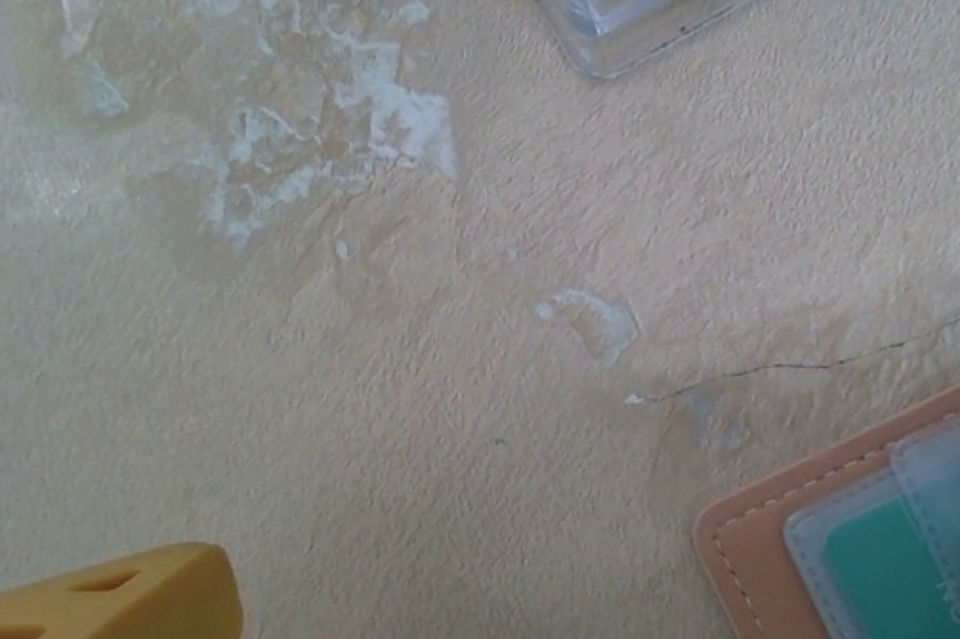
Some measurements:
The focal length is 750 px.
**Question:** The teal card @ (892, 605) is on the left or the right of the end effector?
A. right
B. left
**Answer:** A. right

